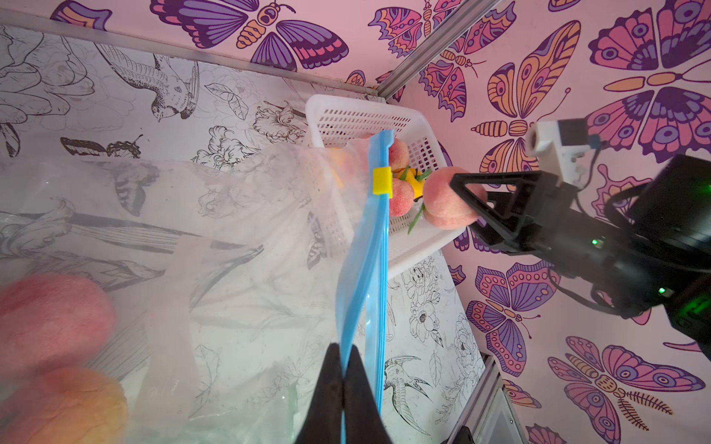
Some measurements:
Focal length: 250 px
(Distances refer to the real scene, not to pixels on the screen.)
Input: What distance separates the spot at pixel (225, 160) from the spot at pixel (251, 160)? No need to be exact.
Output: A string stretched from the spot at pixel (225, 160) to the spot at pixel (251, 160) would measure 4 centimeters.
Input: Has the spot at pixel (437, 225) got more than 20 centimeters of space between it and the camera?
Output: yes
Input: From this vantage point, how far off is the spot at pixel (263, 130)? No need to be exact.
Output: The scene depth at the spot at pixel (263, 130) is 41 centimeters.
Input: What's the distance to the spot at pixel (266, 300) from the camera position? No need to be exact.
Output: Relative to the camera, the spot at pixel (266, 300) sits at a depth of 33 centimeters.
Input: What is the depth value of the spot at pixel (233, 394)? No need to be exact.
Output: The z-distance from the camera to the spot at pixel (233, 394) is 28 centimeters.
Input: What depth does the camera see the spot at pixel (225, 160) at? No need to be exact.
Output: The spot at pixel (225, 160) sits 35 centimeters from the camera.
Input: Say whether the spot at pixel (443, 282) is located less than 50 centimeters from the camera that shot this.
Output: no
